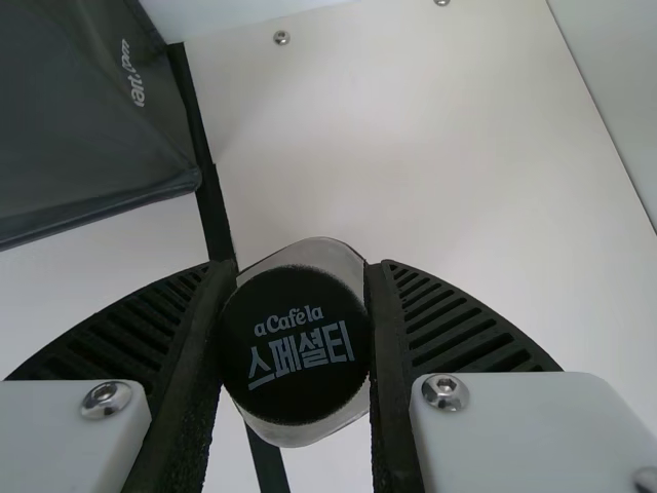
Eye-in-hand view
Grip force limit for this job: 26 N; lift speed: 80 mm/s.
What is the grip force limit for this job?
The grip force limit is 26 N.
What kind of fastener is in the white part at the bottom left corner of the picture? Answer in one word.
Screw
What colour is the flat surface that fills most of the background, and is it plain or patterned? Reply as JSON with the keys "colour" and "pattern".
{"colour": "white", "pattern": "plain"}
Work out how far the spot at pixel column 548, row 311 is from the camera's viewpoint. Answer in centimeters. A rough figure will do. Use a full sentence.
From where the picture was taken, the spot at pixel column 548, row 311 is about 28cm away.
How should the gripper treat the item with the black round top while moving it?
Keep a firm but gentle grip on its sides so it doesn't slip or get crushed.
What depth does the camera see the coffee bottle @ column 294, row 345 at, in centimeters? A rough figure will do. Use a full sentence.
Looking through the camera, the coffee bottle @ column 294, row 345 is about 9cm away.
